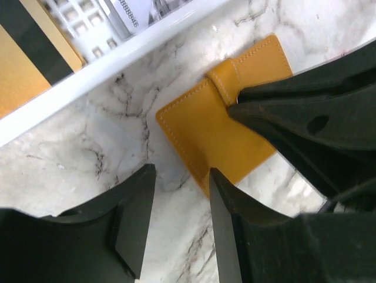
### Hey, which is nearer the camera, the gold card located at column 18, row 82 or the spot at pixel column 357, row 10?
The gold card located at column 18, row 82

### camera to the spot at pixel column 332, row 91 longer than camera to the spot at pixel column 133, row 135? Reply YES or NO.
NO

### Tell me how far into the scene the spot at pixel column 92, row 257 sits, measured from the camera. No need to be exact.
6 cm

